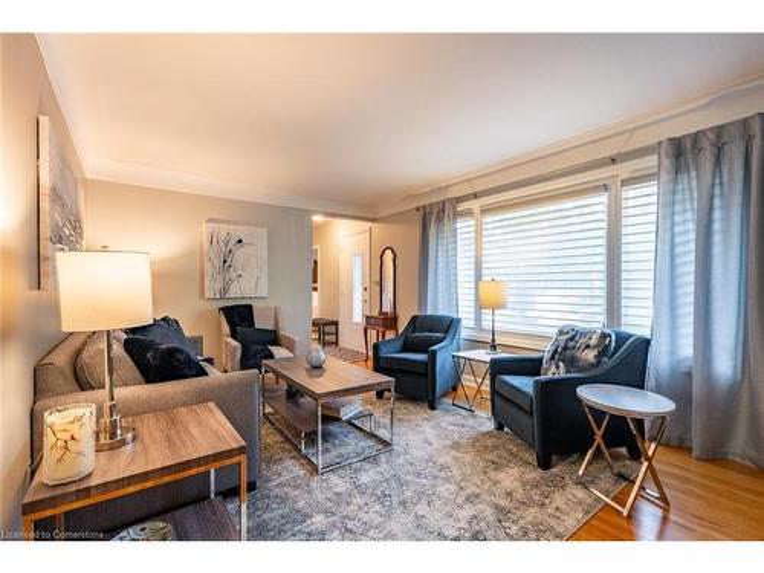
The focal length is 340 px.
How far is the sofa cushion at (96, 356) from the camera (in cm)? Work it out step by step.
Edges: (76, 379), (143, 379)
True size: about 32.2 cm
Size in pixels = 143 - 76 = 67 px
Depth = focal length * true size / size in pixels = 340 * 32.2 / 67 = 163.4 cm
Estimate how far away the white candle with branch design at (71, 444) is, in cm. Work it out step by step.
Edges: (70, 404), (66, 483)
True size: about 22.3 cm
Size in pixels = sqrt((70 - 66)^2 + (483 - 404)^2) = 79 px
Depth = focal length * true size / size in pixels = 340 * 22.3 / 79 = 96.0 cm
